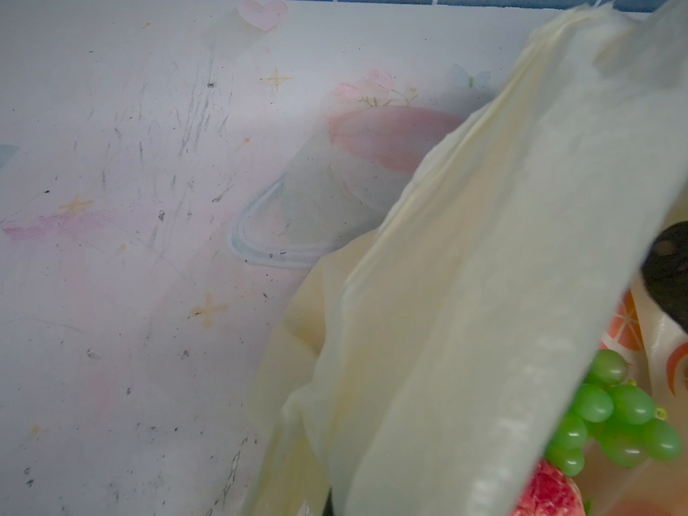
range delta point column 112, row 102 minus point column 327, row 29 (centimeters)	-4
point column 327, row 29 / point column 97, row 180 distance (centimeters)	26
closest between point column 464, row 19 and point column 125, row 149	point column 125, row 149
